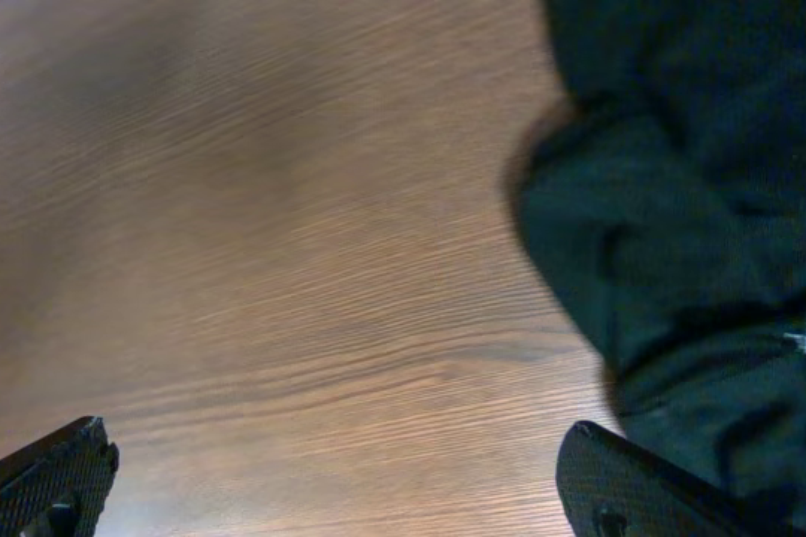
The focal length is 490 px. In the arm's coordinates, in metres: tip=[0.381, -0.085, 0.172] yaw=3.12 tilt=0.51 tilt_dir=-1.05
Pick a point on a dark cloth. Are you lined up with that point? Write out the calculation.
Dark cloth: at (669, 214)
Spot straight below the gripper: (426, 331)
Error right in the image ≈ 0.118 m
Error up in the image ≈ 0.063 m
Image right, in the arm's axes = (cos(yaw), sin(yaw)) = (cos(3.12), sin(3.12)) = (-1.000, 0.022)
Image up, in the arm's axes = (-sin(yaw), cos(yaw)) = (-0.022, -1.000)
Move = error right × image right + error up × image up = 0.118 × (-1.000, 0.022) + 0.063 × (-0.022, -1.000) = (-0.119, -0.060) m
Target = tip + move = (0.381, -0.085) + (-0.119, -0.060) = (0.262, -0.145) m
Distance to move = √((-0.119)² + (-0.060)²) = 0.133 m
Lined up (within 0.02 m)? 0.133 ≥ 0.02, so no
